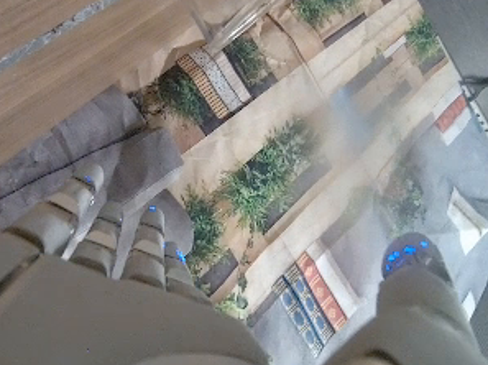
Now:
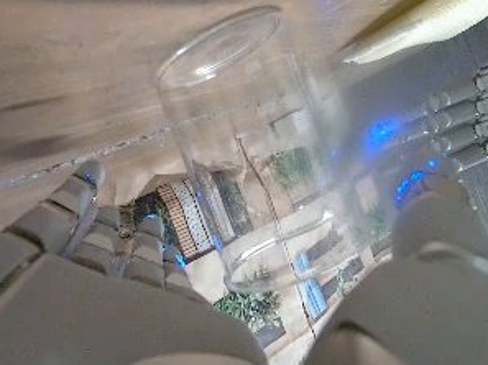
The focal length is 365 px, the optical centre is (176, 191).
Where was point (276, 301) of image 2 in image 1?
[318, 141]
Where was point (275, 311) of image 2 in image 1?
[318, 150]
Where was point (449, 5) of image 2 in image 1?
out of view
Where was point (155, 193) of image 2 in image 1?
[176, 66]
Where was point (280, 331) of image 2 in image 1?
[326, 167]
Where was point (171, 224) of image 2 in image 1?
[198, 91]
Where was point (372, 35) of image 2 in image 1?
out of view
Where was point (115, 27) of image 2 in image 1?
out of view
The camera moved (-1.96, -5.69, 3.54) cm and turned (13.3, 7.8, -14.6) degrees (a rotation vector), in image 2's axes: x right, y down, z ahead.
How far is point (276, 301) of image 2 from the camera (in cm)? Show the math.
Same point in image 1: (318, 141)
Lens distortion: small, but non-square pixels can throw off triangulation
Estimated depth ~ 68.2 cm
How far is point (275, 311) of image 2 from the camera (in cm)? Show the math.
Same point in image 1: (318, 150)
Lens distortion: small, but non-square pixels can throw off triangulation
Estimated depth ~ 67.6 cm
